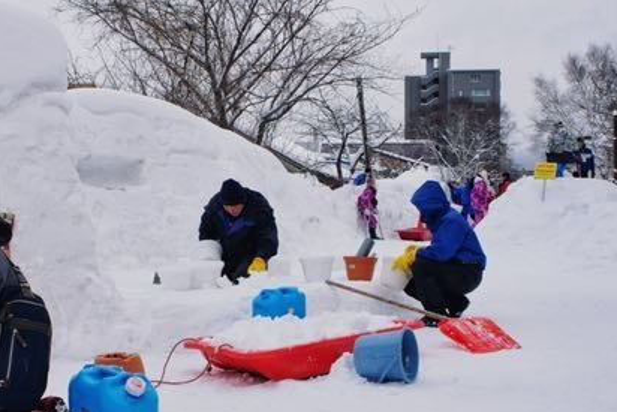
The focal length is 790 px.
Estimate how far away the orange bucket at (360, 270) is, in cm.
690.2
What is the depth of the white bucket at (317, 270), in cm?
663.3
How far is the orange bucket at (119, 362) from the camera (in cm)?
383.4
